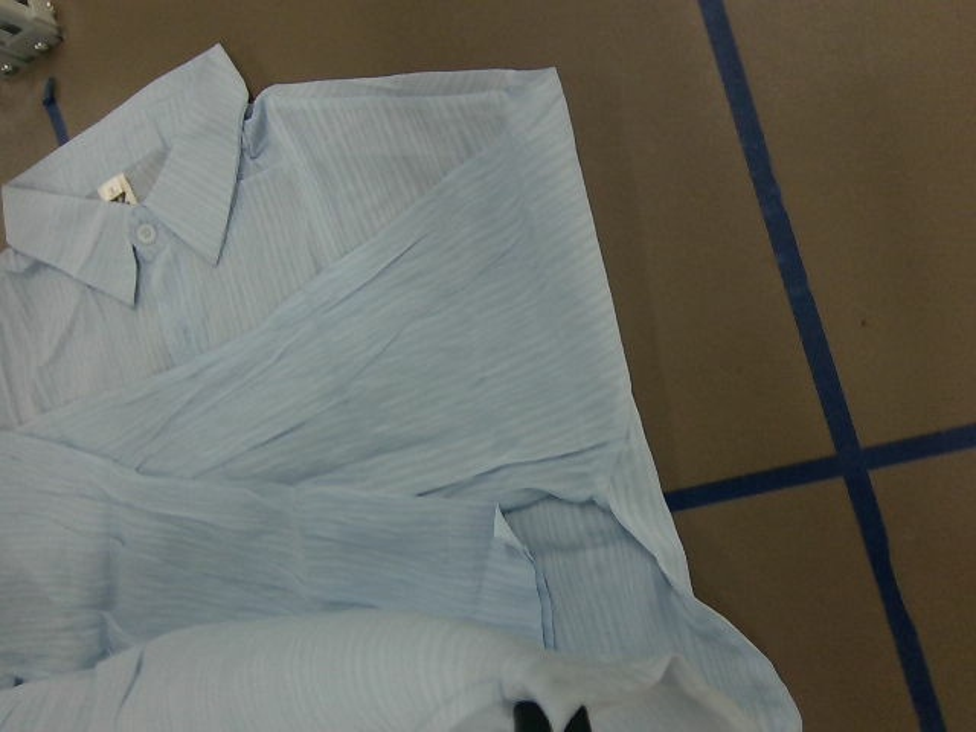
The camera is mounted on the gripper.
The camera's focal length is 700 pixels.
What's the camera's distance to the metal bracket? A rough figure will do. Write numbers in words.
forty-four centimetres

